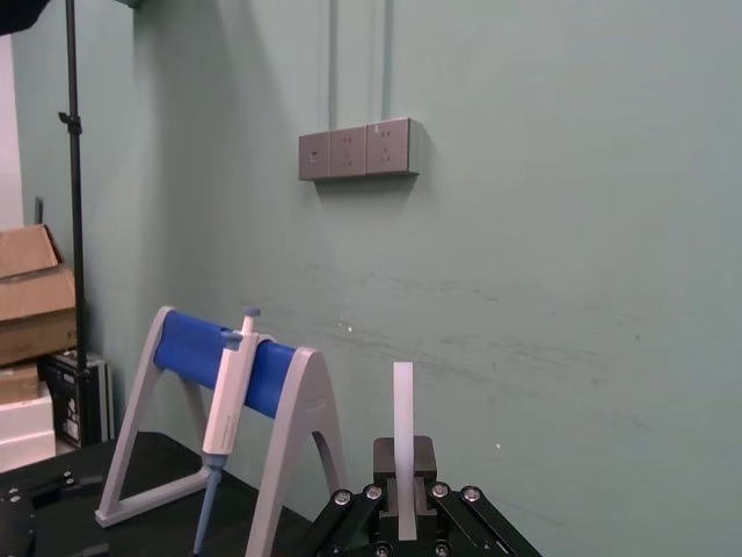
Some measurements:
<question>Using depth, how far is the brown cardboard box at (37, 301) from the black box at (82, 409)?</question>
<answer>about 63.7 cm</answer>
